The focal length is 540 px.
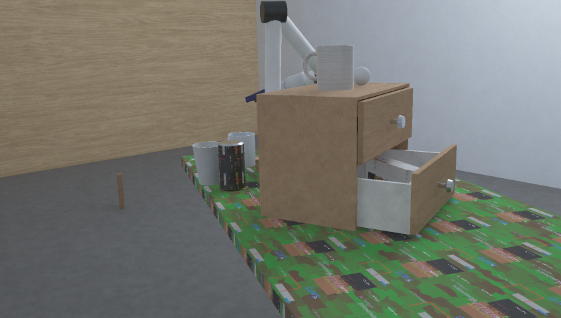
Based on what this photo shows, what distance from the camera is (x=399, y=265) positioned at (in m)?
0.90

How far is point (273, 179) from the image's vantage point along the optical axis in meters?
1.14

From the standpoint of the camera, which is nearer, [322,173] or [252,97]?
[322,173]

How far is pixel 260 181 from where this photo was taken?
1154mm

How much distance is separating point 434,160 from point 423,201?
10.0 centimetres

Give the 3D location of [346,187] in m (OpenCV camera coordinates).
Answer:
(0.128, 0.055, 1.053)

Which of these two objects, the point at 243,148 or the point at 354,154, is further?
the point at 243,148

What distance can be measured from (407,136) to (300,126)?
317 millimetres

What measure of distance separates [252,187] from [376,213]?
439 mm

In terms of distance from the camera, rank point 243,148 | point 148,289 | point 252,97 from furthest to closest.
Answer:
1. point 148,289
2. point 252,97
3. point 243,148

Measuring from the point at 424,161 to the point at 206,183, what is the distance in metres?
0.56

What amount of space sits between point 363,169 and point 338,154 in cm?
32.9

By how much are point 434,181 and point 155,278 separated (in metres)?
1.65

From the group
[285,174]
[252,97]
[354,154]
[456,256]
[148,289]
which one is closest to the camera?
[456,256]

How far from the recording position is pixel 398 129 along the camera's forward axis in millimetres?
1203

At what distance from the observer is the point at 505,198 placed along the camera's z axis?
1.25m

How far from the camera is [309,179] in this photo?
1.09 m

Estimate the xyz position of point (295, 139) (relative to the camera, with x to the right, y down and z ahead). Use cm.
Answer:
(3.0, -3.9, 108.9)

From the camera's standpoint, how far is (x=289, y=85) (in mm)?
1861

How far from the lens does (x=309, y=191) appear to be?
43.17 inches

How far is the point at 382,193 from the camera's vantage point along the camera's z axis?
1.03 meters

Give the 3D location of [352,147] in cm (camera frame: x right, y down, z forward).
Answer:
(13.7, -2.2, 102.9)

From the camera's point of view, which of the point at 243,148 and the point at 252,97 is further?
the point at 252,97
